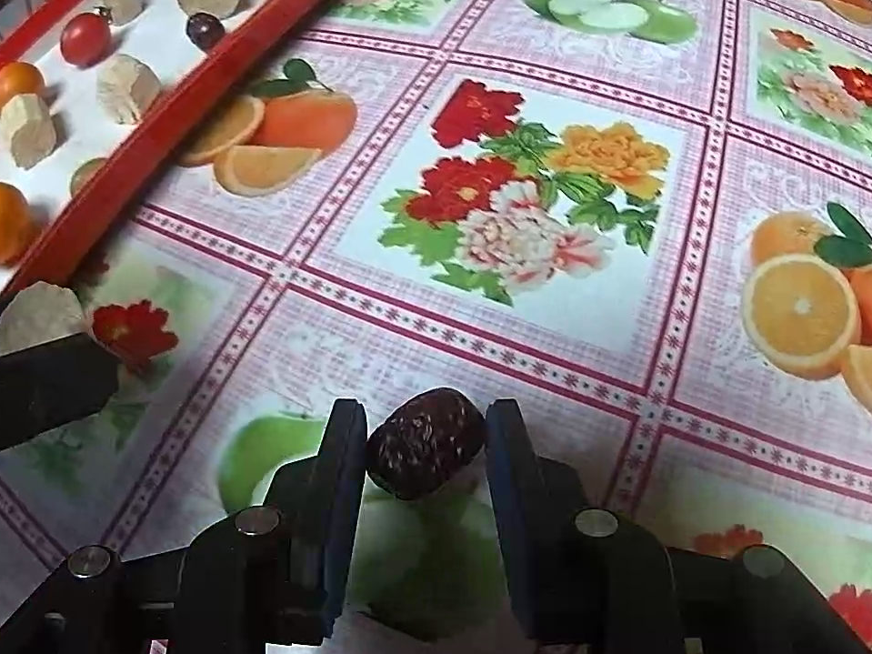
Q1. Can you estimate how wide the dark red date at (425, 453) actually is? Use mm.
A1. roughly 28 millimetres

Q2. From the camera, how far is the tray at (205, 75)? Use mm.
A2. About 209 millimetres from the camera.

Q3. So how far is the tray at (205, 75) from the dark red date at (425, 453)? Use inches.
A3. Just about 6.9 inches.

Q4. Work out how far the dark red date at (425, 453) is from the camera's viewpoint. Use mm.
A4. The depth is 115 millimetres.

